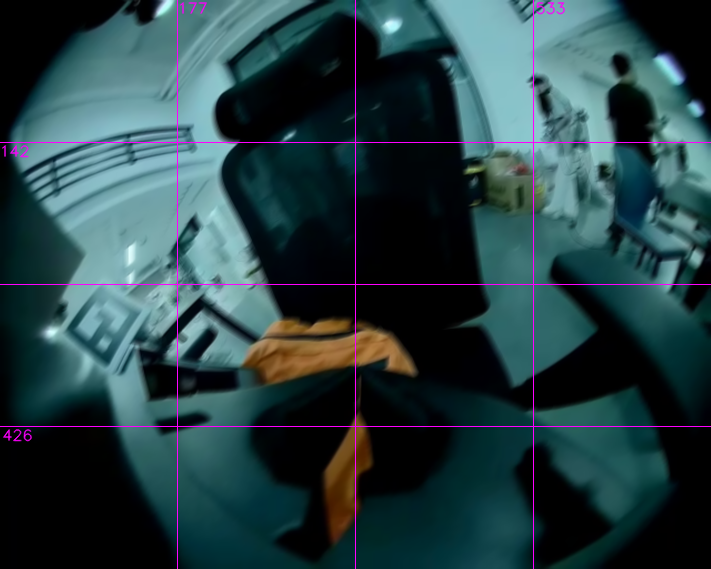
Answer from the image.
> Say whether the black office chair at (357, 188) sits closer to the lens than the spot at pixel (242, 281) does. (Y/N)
Y.
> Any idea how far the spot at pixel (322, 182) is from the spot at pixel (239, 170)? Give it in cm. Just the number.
21.7
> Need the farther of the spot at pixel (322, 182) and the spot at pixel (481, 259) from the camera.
spot at pixel (481, 259)
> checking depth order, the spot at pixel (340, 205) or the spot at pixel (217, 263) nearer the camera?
spot at pixel (340, 205)
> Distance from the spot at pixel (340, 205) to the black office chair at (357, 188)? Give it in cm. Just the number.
4.0
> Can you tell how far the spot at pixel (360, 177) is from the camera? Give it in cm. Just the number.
24.3
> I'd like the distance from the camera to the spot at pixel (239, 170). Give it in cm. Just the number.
28.1
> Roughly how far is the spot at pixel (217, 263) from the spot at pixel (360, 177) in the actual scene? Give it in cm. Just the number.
417.9
